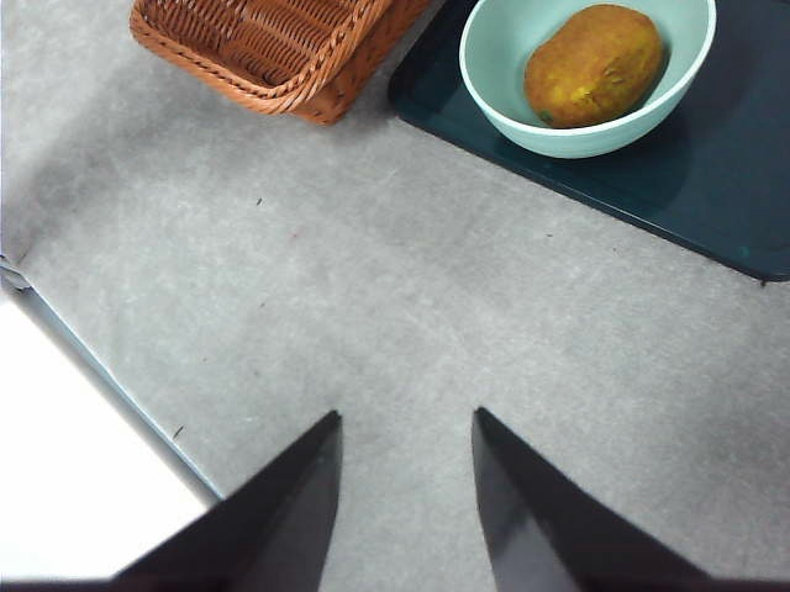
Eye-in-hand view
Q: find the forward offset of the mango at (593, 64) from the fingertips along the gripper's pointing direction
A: 196 millimetres.
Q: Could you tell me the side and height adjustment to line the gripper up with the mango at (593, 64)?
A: Right: 93 millimetres, then up: 78 millimetres.
